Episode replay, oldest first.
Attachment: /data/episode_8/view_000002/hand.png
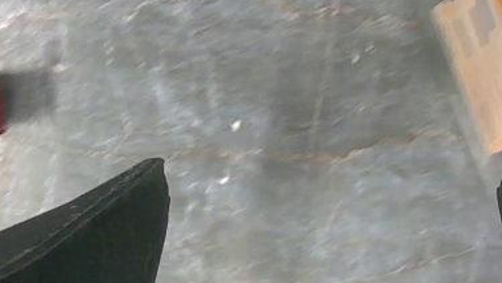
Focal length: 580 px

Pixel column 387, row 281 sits 0.258 m from the camera.
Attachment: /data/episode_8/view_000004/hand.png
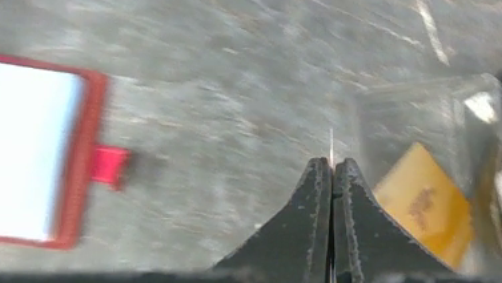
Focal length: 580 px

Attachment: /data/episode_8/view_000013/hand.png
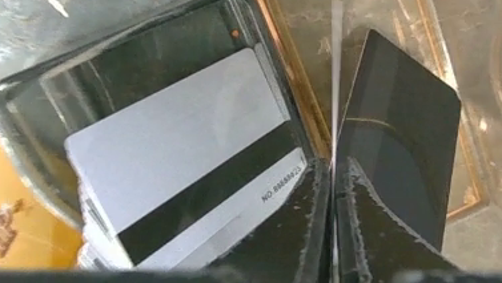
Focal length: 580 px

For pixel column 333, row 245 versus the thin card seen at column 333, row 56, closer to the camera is pixel column 333, row 245.
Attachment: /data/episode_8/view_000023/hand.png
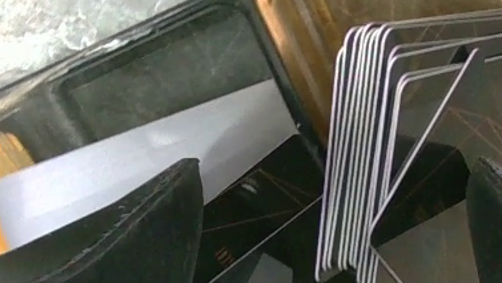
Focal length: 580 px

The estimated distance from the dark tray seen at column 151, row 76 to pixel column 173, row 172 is 0.053 m.
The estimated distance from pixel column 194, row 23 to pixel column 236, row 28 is 0.012 m.
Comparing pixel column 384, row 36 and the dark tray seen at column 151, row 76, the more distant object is the dark tray seen at column 151, row 76.
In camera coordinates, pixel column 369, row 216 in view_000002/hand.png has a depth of 0.252 m.
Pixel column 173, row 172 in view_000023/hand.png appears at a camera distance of 0.135 m.
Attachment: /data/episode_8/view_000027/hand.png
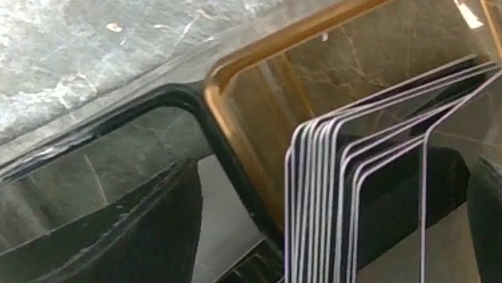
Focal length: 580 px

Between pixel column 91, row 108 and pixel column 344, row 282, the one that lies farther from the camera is pixel column 91, row 108.
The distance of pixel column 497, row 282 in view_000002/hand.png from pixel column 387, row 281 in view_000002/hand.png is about 0.054 m.
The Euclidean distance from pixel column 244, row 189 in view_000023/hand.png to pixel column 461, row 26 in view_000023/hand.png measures 0.072 m.
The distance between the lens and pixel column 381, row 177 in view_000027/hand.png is 0.123 m.
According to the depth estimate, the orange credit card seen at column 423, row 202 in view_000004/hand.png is 0.339 m from the camera.
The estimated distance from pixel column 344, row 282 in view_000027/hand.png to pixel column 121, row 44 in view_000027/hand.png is 0.088 m.
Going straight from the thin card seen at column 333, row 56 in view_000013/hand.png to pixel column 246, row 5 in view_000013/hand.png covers 0.043 m.
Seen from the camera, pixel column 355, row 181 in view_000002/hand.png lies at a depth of 0.249 m.
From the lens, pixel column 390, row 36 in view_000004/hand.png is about 0.361 m away.
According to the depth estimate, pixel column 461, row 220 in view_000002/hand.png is 0.254 m from the camera.
